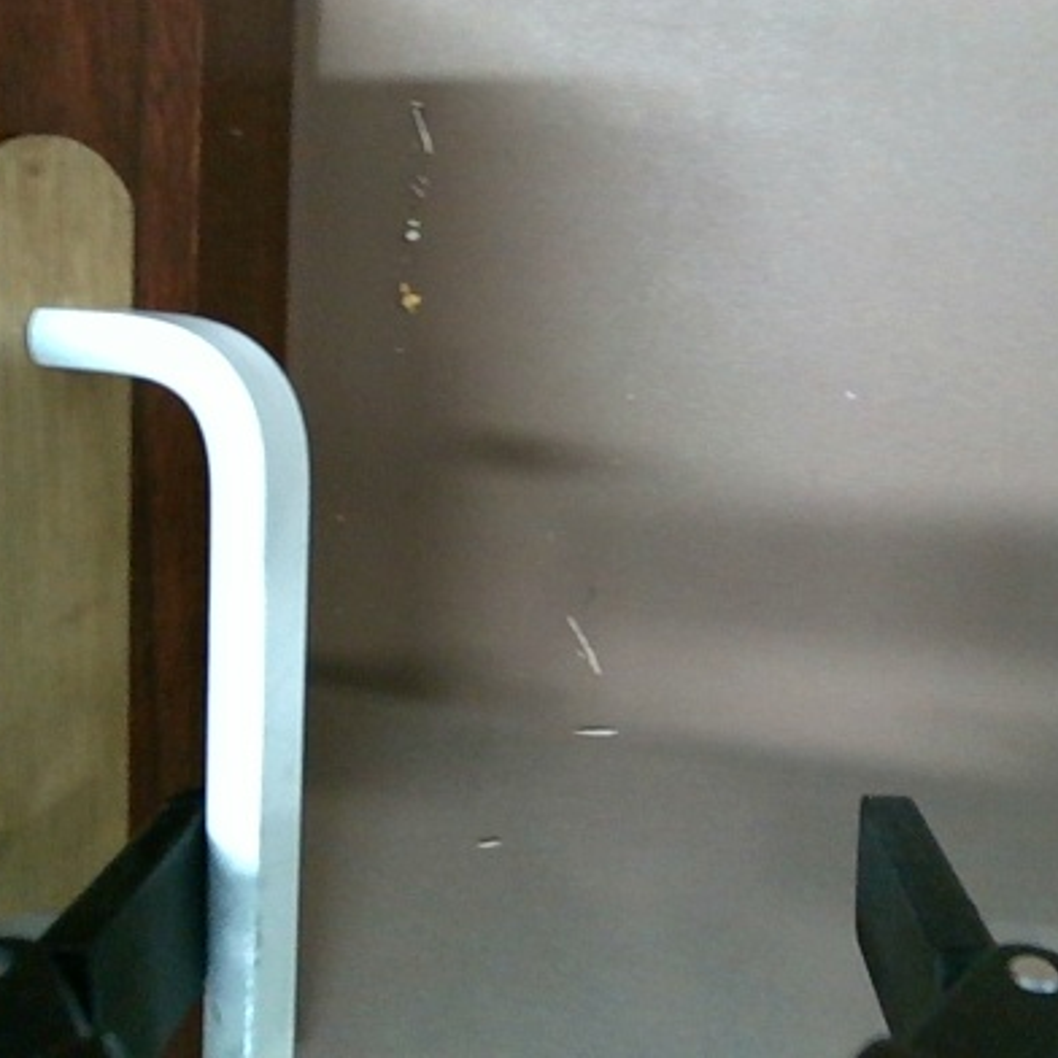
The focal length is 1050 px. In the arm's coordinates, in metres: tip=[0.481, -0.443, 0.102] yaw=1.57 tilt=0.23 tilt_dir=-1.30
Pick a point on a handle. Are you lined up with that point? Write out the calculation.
Handle: at (222, 376)
Where the gripper would land: (672, 598)
Offset right in the image ≈ -0.033 m
Offset up in the image ≈ 0.072 m
Image right, in the arm's axes = (cos(yaw), sin(yaw)) = (cos(1.57), sin(1.57)) = (0.001, 1.000)
Image up, in the arm's axes = (-sin(yaw), cos(yaw)) = (-1.000, 0.001)
Move = offset right × image right + offset up × image up = -0.033 × (0.001, 1.000) + 0.072 × (-1.000, 0.001) = (-0.072, -0.033) m
Goal = tip + move = (0.481, -0.443) + (-0.072, -0.033) = (0.409, -0.476) m
Length of the move = √((-0.072)² + (-0.033)²) = 0.079 m
Lined up (within 0.02 m)? 0.079 ≥ 0.02, so no
